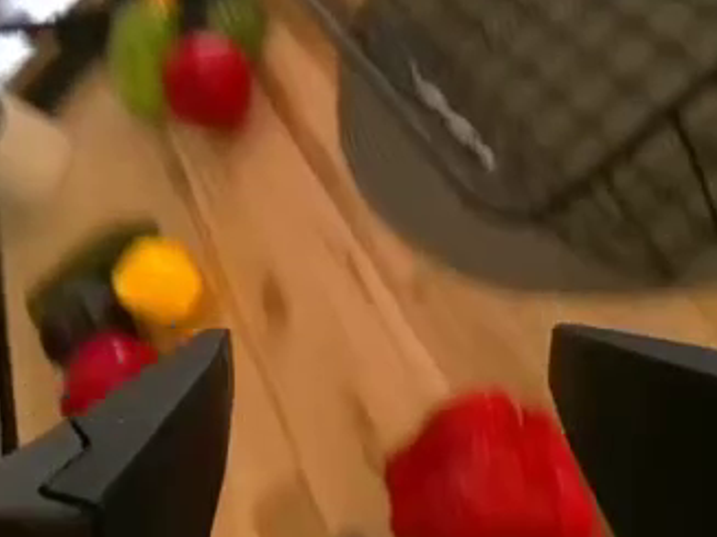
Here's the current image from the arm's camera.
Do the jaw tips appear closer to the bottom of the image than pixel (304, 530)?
No.
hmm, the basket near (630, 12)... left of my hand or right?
I'd say right.
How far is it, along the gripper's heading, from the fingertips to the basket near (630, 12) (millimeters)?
That'd be 283 millimeters.
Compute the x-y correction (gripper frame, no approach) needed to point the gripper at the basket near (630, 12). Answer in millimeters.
Move 144 millimeters to the right and 35 millimeters up.
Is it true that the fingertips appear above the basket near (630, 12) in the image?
No.
